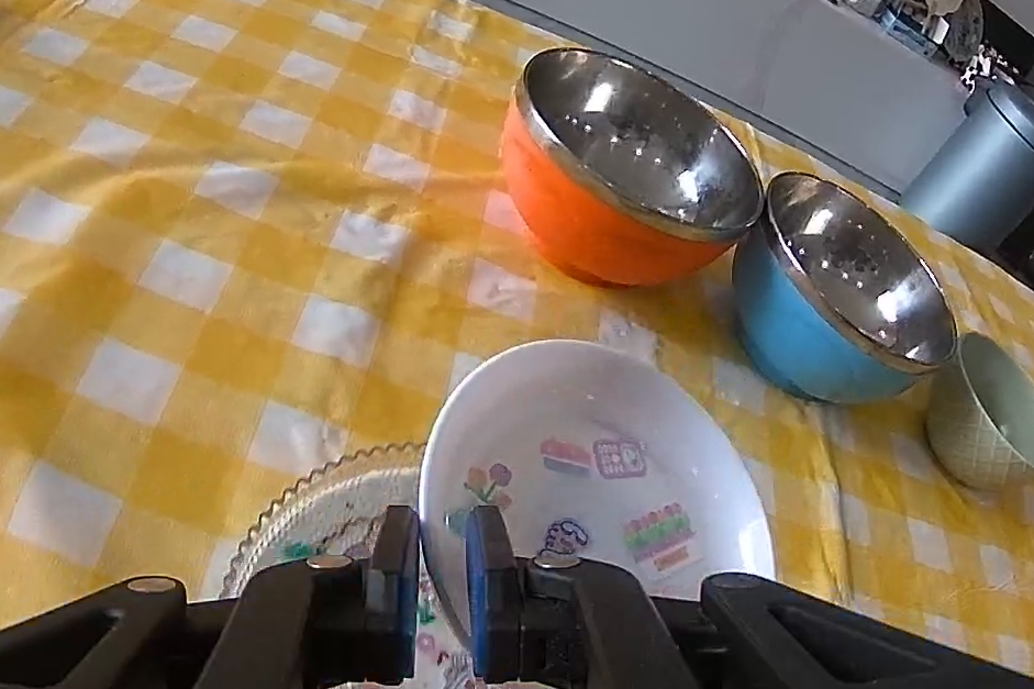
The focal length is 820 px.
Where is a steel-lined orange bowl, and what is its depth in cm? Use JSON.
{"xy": [636, 206], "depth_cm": 30.0}
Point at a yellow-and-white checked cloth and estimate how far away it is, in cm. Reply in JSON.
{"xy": [166, 226], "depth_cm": 29.7}
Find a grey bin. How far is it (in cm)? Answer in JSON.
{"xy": [1009, 152], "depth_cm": 127.8}
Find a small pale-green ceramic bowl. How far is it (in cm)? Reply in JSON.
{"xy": [990, 424], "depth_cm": 33.7}
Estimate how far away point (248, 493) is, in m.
0.242
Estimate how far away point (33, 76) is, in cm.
32.4
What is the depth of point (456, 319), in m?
0.323
